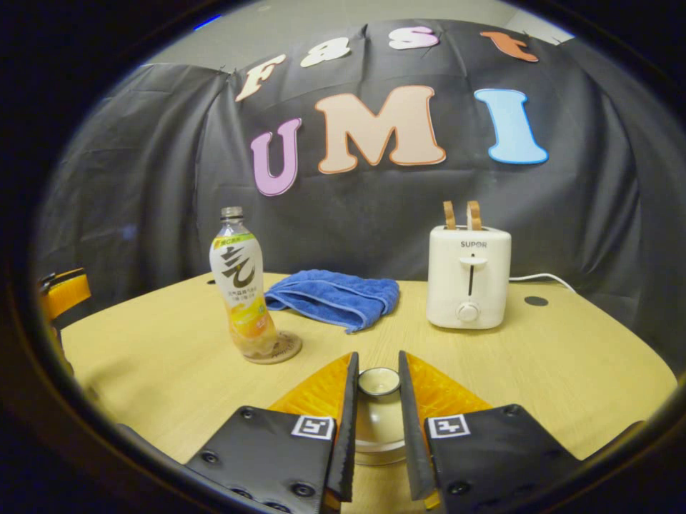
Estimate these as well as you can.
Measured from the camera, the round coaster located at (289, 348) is 30.1 cm away.
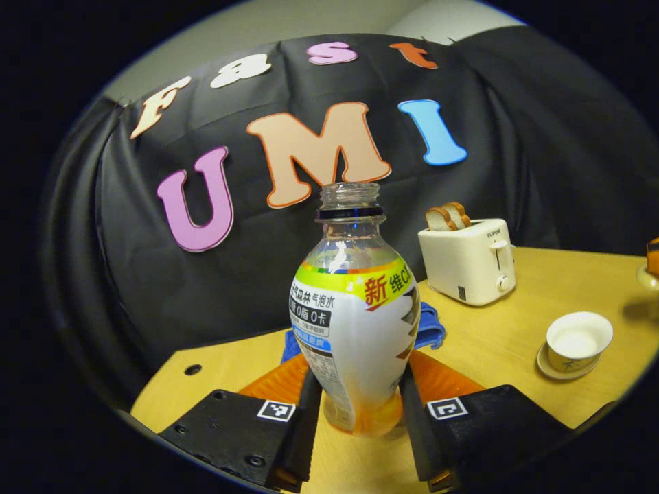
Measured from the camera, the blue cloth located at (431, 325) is 27.4 cm away.
